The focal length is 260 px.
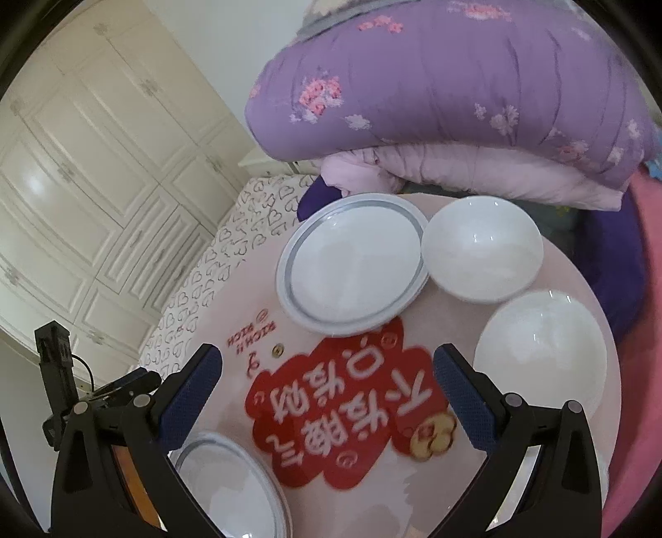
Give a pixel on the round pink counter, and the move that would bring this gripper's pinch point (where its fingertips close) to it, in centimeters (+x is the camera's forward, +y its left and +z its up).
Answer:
[256, 306], offset (22.9, 10.1, -1.3)

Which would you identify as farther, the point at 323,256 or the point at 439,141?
the point at 439,141

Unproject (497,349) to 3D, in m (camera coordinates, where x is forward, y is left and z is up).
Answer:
(0.149, -0.126, -0.057)

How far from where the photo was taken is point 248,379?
0.293 metres

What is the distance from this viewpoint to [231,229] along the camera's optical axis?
1421 millimetres

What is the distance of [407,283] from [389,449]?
0.174 m

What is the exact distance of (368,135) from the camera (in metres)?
0.455

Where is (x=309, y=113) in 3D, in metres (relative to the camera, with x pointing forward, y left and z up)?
(0.472, 0.034, 0.342)

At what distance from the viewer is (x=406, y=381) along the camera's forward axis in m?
0.214

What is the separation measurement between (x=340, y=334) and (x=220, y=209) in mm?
1804

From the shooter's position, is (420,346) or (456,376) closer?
(456,376)

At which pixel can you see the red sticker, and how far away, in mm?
(343,414), 222 mm

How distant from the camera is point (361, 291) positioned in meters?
0.293

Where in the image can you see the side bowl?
(542,351)

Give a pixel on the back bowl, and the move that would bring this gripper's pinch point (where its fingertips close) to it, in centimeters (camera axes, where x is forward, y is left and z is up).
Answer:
(482, 248), offset (9.5, -15.9, 6.1)

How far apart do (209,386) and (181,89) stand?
1980 mm

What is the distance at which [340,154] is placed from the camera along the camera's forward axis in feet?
1.907

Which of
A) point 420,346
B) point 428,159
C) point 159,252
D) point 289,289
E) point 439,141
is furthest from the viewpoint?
point 159,252

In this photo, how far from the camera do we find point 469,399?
0.227 feet

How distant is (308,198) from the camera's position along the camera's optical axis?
0.732 metres

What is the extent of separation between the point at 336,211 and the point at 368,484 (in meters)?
0.338
